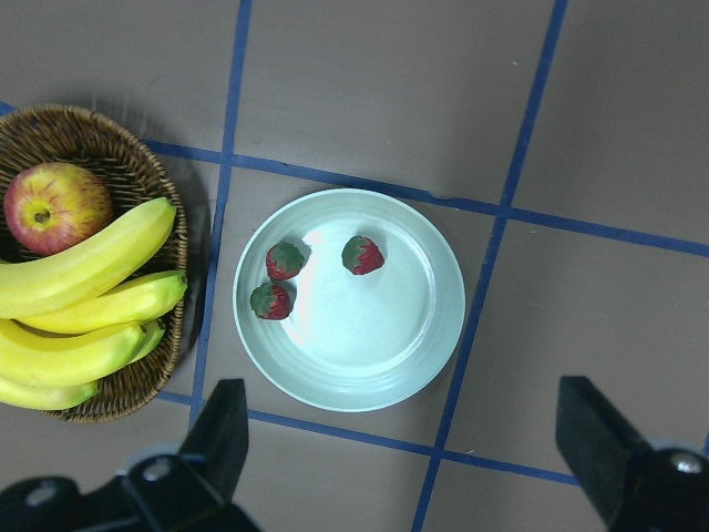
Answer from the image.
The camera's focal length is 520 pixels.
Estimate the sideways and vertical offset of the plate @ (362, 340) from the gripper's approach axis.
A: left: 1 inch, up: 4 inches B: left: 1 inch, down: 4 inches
B
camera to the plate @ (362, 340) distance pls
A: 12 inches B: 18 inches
B
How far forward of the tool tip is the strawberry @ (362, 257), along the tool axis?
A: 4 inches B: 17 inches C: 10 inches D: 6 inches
C
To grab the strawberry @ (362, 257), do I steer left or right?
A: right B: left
B
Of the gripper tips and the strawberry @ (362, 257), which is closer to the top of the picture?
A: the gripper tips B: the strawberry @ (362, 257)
B
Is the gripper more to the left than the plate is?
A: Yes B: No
B
